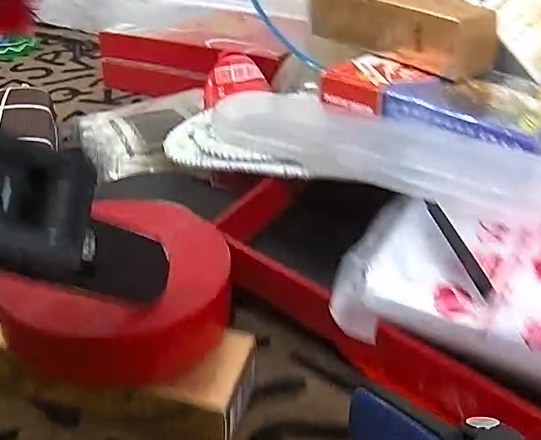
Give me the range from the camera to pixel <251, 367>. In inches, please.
Estimated at 7.6 inches.
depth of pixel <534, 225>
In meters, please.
Pixel <534, 225> sits about 0.179 meters away.
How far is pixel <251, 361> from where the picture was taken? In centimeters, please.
About 19.1 centimeters.
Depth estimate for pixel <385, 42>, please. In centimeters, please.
About 24.9 centimeters from the camera.
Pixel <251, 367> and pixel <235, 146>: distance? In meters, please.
My estimate is 0.089 meters.
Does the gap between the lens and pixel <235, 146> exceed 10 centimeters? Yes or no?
yes
